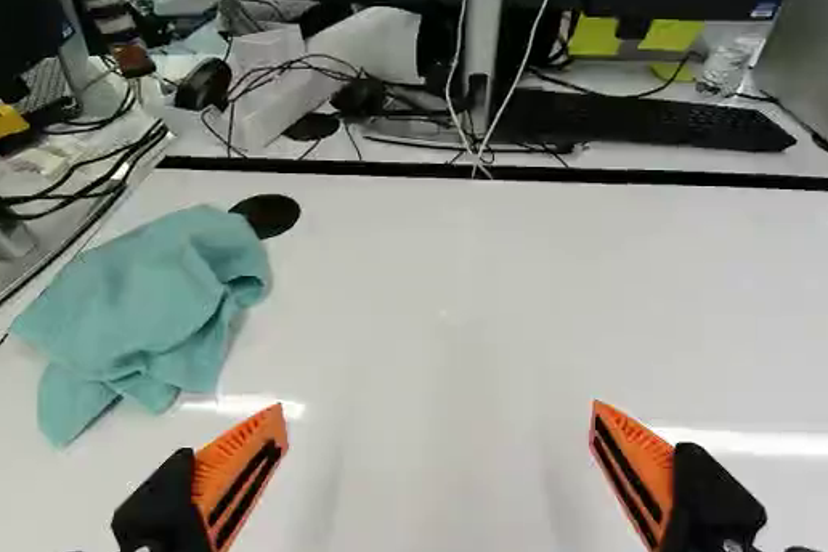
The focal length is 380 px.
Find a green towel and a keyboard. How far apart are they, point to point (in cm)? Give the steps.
Green towel: pixel (130, 323), depth ≈ 31.0 cm
Keyboard: pixel (544, 117), depth ≈ 57.1 cm
Difference in the image plane ≈ 51.7 cm
Depth difference = 57.1 - 31.0 = 26.1 cm
Total distance = √(difference in the image plane² + depth difference²) = √(51.7² + 26.1²) = 57.9 cm
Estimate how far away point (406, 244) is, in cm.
43.8
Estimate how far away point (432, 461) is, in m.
0.288
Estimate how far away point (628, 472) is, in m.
0.143
